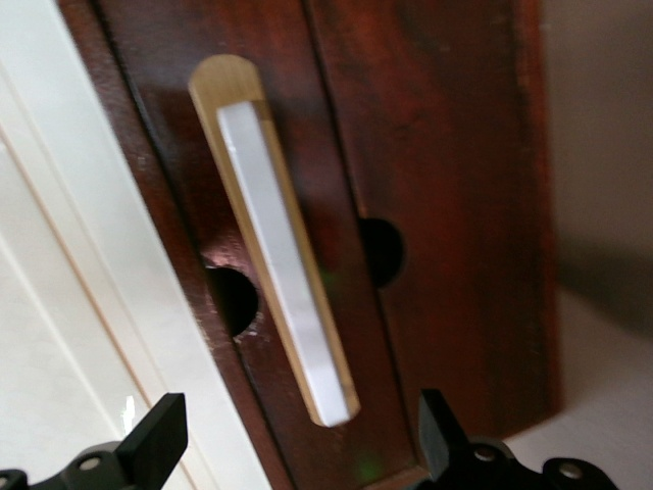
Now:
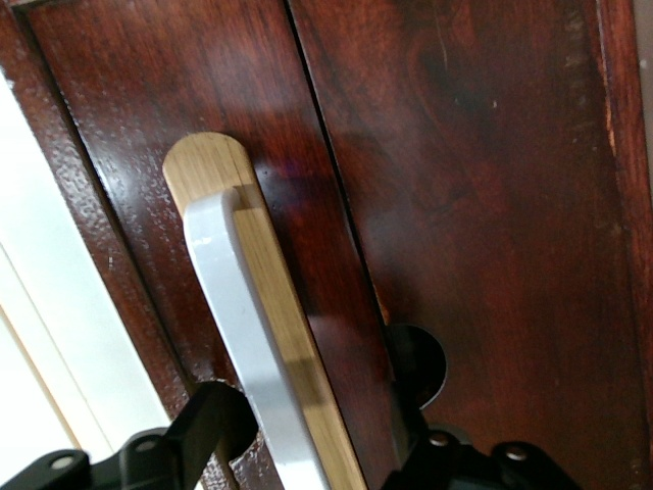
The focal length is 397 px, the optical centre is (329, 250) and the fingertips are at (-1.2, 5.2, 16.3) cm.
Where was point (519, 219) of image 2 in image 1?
[460, 138]
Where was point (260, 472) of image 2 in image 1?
[260, 345]
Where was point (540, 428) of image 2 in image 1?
[471, 301]
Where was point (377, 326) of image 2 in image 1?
[354, 218]
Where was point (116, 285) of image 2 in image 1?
[146, 183]
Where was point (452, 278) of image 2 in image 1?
[413, 182]
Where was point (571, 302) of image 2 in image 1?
[494, 204]
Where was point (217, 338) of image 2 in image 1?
[229, 230]
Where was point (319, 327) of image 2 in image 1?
[311, 219]
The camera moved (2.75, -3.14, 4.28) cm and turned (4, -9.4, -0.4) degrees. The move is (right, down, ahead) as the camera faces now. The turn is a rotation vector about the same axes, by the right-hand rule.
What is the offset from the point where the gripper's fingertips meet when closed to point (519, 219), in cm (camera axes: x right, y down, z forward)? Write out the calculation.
In image 1: (460, 138)
Lens distortion: small
With the camera's turn undone = (460, 138) rotated by (-4, 9.4, 0.4) degrees = (535, 162)
Shift in y = 162 − 219 = -57 px
Pixels from centre = 162 − 250 = -88 px
Depth = (focal length × move down − pixels from centre × move ahead) / shift = (397 × (-3.14) − (-88) × 4.28) / (-57) = (-1246.58 − (-376.64)) / (-57) = -869.94 / (-57) = 15.3 cm
Right of the camera = (x − centre x) × depth / focal length = (519 − 329) × 15.3 / 397 = 7.3 cm
Down from the camera = (y − centre y) × depth / focal length = (219 − 250) × 15.3 / 397 = -1.2 cm
Offset = (right, down, depth) − fingertips = (7.3, -1.2, 15.3) − (-1.2, 5.2, 16.3) = (8.5, -6.4, -1.0) cm
Between the fingers? no
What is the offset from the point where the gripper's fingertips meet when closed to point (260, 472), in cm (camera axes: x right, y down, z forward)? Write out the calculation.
In image 1: (260, 345)
Lens distortion: small
With the camera's turn undone = (260, 345) rotated by (-4, 9.4, 0.4) degrees = (324, 373)
Shift in y = 373 − 472 = -99 px
Pixels from centre = 373 − 250 = 123 px
Depth = (focal length × move down − pixels from centre × move ahead) / shift = (397 × (-3.14) − 123 × 4.28) / (-99) = (-1246.58 − 526.44) / (-99) = -1773.02 / (-99) = 17.9 cm
Right of the camera = (x − centre x) × depth / focal length = (260 − 329) × 17.9 / 397 = -3.1 cm
Down from the camera = (y − centre y) × depth / focal length = (472 − 250) × 17.9 / 397 = 10.0 cm
Offset = (right, down, depth) − fingertips = (-3.1, 10.0, 17.9) − (-1.2, 5.2, 16.3) = (-1.9, 4.8, 1.6) cm
Between the fingers? no
